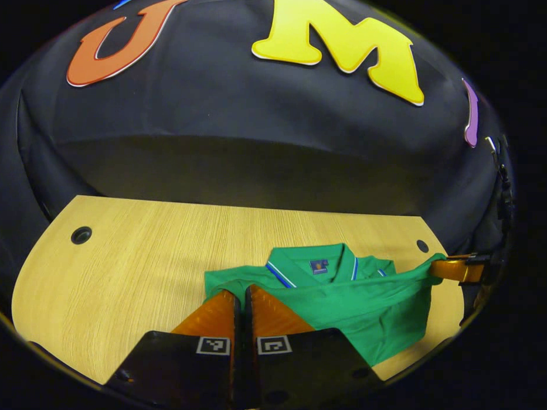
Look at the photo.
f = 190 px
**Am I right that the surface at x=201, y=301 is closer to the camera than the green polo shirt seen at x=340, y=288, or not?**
Yes.

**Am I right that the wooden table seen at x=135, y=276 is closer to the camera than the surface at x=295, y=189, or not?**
Yes.

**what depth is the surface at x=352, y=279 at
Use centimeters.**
Approximately 26.9 cm.

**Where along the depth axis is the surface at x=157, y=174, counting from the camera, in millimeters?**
Approximately 310 mm.

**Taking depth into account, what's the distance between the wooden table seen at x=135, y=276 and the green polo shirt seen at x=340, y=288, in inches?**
Approximately 12.3 in.

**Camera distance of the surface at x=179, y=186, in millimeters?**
Approximately 337 mm.

